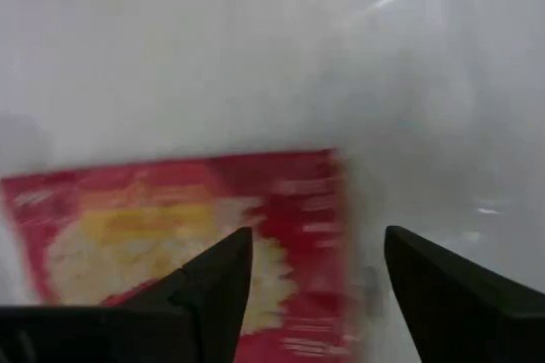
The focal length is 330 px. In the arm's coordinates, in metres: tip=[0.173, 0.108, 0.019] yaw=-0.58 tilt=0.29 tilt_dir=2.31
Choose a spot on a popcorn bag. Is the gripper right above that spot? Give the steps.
Popcorn bag: at (115, 223)
Going straight down, the gripper lands at: (326, 219)
Gap right in the image ≈ -0.091 m
Gap up in the image ≈ -0.009 m
Image right, in the arm's axes = (cos(yaw), sin(yaw)) = (cos(-0.58), sin(-0.58)) = (0.836, -0.548)
Image up, in the arm's axes = (-sin(yaw), cos(yaw)) = (0.548, 0.836)
Move = gap right · image right + gap up · image up = -0.091 · (0.836, -0.548) + (-0.009) · (0.548, 0.836) = (-0.081, 0.042) m
New position = tip + move = (0.173, 0.108) + (-0.081, 0.042) = (0.092, 0.150) m
Length of the move = √((-0.081)² + 0.042²) = 0.091 m
Lined up (within 0.02 m)? 0.091 ≥ 0.02, so no
